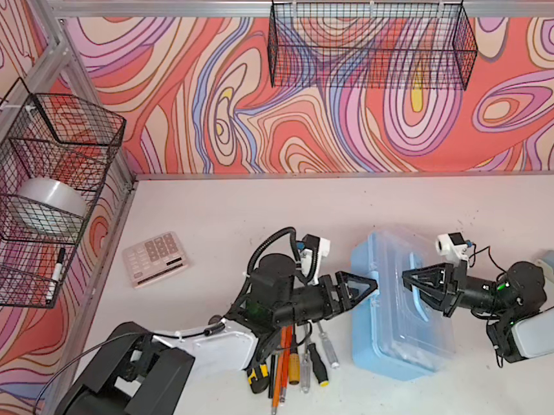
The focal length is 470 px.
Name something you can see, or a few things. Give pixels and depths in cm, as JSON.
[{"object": "white tape roll", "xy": [54, 210], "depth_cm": 71.3}]
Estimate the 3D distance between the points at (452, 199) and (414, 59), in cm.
36.0
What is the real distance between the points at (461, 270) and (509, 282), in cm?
8.6
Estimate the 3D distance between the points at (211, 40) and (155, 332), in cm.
69.9
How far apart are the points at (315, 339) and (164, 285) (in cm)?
33.8
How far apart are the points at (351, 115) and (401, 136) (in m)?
0.146
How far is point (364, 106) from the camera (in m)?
1.133
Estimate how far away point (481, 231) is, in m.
1.133
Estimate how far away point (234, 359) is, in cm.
63.7
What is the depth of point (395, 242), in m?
0.937
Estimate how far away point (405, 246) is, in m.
0.964
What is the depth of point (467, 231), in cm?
112.9
